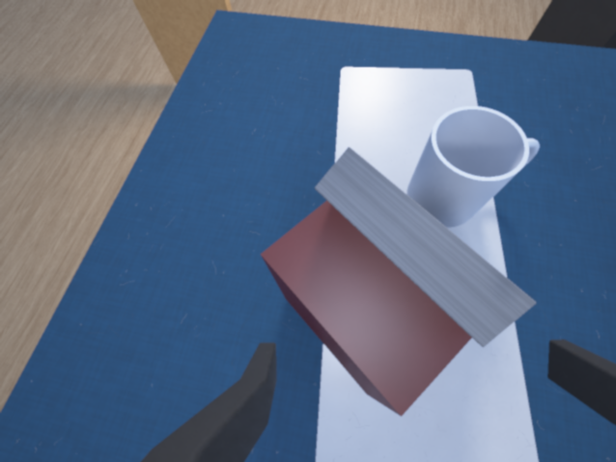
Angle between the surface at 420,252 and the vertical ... 61 deg
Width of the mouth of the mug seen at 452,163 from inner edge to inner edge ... 8.9 cm
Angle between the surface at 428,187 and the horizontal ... 89 deg
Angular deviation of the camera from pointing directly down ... 24 deg
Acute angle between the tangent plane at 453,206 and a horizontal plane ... 89 deg
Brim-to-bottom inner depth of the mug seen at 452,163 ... 11.0 cm
